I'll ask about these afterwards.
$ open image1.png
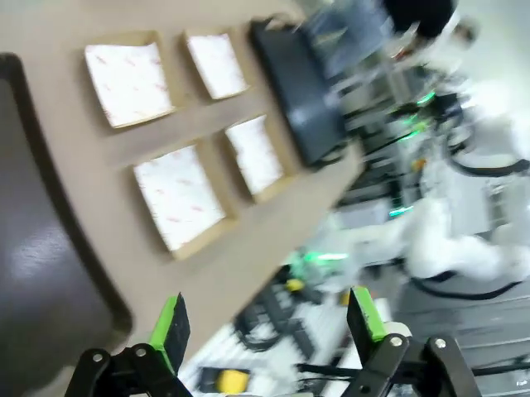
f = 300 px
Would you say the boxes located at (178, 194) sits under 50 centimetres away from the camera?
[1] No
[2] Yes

2

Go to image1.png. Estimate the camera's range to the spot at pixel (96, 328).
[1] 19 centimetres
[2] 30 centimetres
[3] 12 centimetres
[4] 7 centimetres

2

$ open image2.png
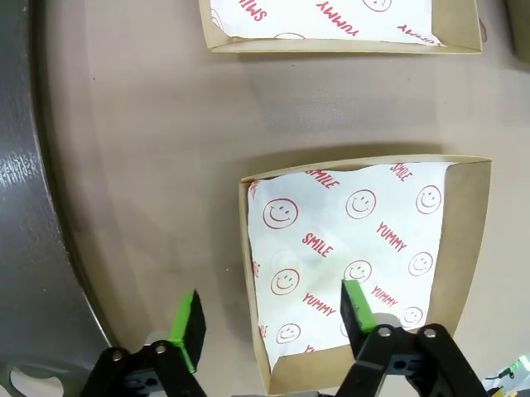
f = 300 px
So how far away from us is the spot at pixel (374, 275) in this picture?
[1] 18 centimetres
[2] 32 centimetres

1

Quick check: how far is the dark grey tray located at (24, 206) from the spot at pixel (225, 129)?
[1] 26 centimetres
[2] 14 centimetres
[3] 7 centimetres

2

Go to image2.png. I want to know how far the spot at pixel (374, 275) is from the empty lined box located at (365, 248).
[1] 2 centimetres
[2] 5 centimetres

1

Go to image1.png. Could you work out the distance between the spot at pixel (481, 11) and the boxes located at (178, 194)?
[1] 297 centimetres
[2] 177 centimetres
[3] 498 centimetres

3

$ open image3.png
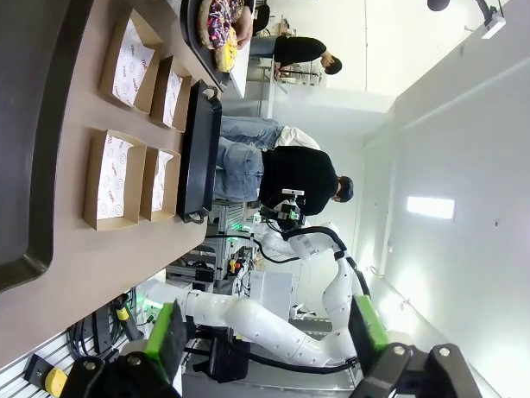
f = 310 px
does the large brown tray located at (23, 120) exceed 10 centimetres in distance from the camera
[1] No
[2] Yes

2

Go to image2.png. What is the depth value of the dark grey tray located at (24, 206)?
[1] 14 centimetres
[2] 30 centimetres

1

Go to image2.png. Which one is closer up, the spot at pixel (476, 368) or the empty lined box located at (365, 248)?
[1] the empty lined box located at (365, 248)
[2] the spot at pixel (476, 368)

1

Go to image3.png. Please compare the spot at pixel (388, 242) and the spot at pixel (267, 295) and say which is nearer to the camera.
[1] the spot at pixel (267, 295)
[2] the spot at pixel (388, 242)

1

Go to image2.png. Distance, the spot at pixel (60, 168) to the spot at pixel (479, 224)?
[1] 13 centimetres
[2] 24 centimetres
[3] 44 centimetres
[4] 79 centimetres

2

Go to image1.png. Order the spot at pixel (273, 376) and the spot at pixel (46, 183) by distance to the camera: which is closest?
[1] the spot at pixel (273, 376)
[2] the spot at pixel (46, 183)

2

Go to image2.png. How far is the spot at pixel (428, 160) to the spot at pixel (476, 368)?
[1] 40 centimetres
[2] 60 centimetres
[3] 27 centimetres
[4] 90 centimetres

3

